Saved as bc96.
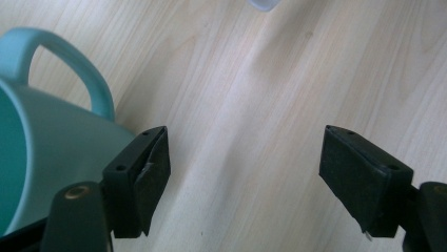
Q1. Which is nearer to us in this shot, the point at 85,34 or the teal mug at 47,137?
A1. teal mug at 47,137

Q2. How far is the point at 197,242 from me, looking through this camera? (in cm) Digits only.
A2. 17.4

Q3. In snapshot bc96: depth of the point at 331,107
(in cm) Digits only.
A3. 17.1

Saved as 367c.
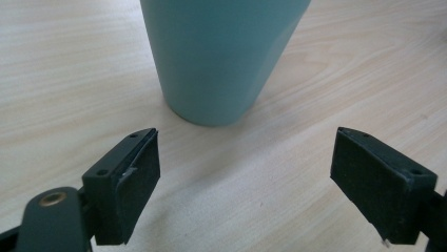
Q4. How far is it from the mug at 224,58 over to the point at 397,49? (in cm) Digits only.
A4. 25.8

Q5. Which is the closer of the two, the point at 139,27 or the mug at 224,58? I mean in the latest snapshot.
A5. mug at 224,58

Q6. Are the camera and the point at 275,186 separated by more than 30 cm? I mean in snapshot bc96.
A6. nope

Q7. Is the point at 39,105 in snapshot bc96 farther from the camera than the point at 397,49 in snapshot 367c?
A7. nope

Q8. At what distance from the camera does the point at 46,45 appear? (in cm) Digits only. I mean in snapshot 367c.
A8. 17.9

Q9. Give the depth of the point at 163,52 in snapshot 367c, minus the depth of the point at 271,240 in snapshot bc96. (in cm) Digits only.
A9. -5.0

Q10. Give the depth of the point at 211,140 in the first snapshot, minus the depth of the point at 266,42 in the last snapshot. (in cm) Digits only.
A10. 8.1

